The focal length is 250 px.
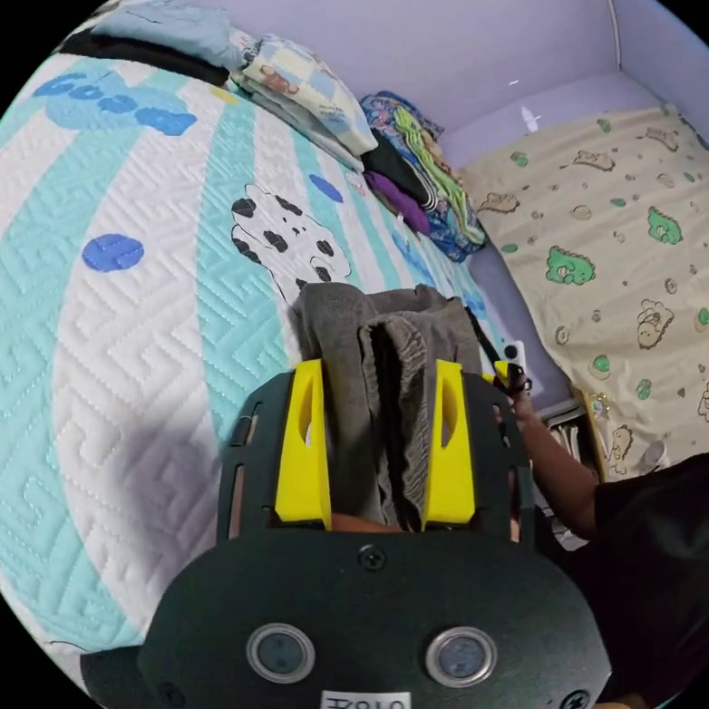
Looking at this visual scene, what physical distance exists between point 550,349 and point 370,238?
1.364 metres

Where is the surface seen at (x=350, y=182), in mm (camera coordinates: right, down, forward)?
(-21, -486, 629)

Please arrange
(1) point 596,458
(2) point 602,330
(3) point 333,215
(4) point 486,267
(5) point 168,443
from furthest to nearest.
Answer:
(4) point 486,267 → (2) point 602,330 → (1) point 596,458 → (3) point 333,215 → (5) point 168,443

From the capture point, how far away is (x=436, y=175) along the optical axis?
1125 millimetres

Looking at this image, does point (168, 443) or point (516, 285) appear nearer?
point (168, 443)

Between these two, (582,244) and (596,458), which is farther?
(582,244)

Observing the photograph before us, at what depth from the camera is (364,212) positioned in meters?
0.619

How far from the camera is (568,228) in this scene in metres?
1.093

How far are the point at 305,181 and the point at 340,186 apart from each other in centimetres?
16.9

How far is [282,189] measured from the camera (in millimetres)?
358

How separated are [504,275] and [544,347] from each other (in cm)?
55.6

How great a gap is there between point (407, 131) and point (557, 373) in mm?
1797

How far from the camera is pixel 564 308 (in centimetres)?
117.4

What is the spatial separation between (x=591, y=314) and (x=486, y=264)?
786mm

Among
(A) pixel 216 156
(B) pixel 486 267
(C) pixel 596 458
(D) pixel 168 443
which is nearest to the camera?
(D) pixel 168 443

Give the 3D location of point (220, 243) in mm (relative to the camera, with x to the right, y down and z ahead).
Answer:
(-134, -109, 221)

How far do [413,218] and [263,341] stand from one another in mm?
937

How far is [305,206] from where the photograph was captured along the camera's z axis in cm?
39.6

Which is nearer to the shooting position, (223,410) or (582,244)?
(223,410)

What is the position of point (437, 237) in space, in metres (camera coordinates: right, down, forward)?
(0.453, -0.657, 1.290)

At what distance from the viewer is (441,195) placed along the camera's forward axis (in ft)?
3.532

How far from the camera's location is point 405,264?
68.8cm

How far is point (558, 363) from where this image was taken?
4.023 ft
